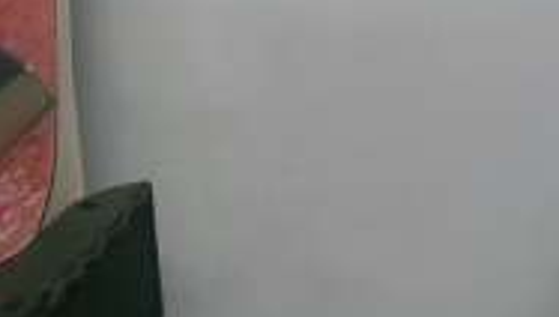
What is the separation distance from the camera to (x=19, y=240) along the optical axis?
3.24 inches

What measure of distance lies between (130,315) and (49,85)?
0.04m

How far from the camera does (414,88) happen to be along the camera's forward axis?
0.13 m

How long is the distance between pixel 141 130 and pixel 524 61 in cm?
7.6

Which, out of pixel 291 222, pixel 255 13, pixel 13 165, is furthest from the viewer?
pixel 255 13

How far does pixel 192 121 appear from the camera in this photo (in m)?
0.13

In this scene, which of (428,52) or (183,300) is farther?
(428,52)

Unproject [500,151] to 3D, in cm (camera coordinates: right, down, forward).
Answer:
(4.1, -0.1, 11.7)

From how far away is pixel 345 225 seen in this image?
0.11 m

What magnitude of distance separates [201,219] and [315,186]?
0.068ft

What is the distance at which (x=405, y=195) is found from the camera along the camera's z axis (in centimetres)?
11.4

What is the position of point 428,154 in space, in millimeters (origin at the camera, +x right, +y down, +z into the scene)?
(28, -1, 118)

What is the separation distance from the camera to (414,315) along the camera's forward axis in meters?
0.10

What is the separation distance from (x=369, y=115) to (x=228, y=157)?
2.8 cm

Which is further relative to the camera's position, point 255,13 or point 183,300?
point 255,13

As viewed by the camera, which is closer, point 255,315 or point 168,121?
point 255,315

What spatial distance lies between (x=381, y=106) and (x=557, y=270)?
44 millimetres

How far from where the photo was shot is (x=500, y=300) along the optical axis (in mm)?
102

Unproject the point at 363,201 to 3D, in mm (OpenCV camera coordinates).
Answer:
(15, 8, 114)

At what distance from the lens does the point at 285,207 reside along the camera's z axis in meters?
0.11

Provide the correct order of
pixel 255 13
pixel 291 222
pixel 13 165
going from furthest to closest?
pixel 255 13, pixel 291 222, pixel 13 165

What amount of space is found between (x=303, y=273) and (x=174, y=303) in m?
0.02

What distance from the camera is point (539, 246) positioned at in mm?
107
